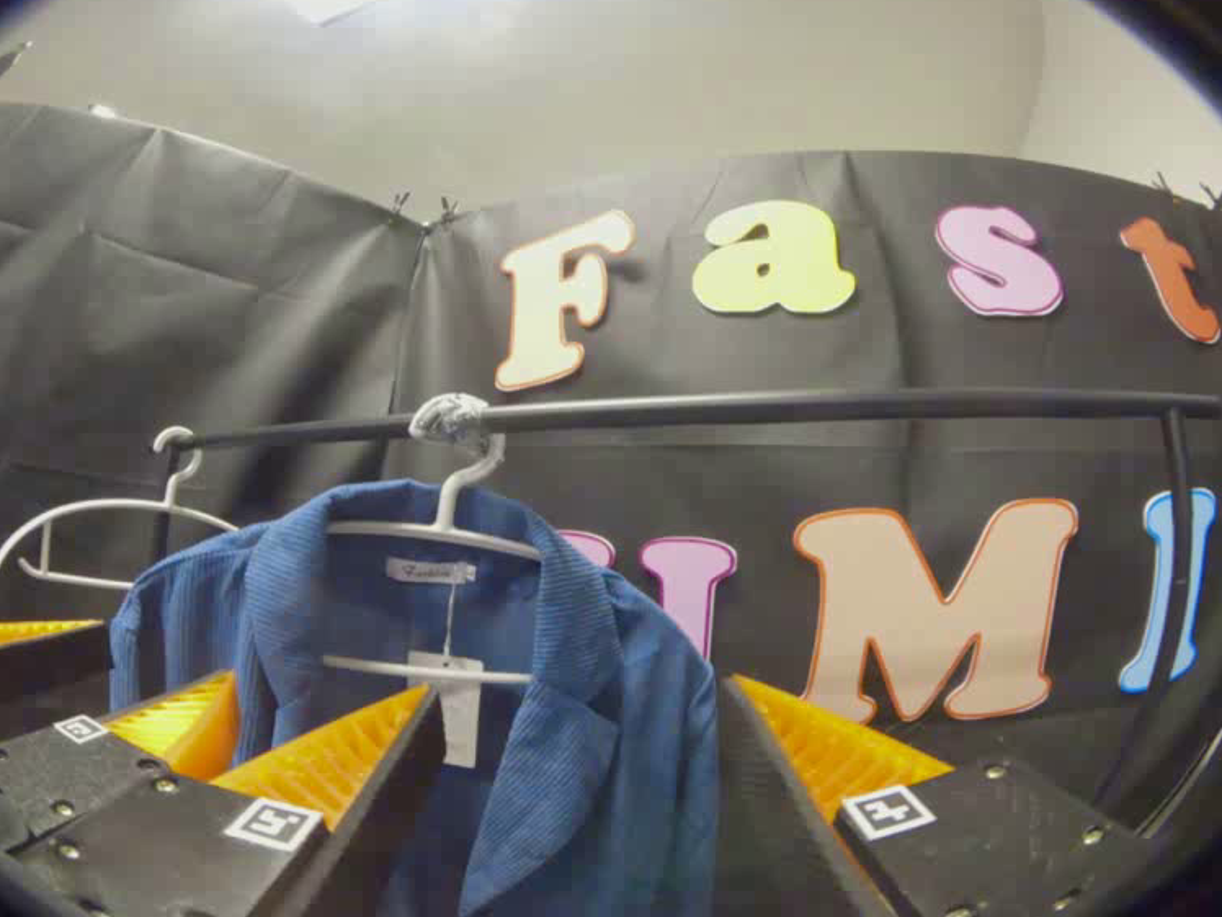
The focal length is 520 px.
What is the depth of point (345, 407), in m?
0.813
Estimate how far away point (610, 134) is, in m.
0.986
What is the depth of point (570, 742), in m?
0.265
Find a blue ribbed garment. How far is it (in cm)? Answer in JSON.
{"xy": [618, 800], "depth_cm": 27.1}
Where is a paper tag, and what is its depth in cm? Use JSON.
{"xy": [415, 571], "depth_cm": 28.6}
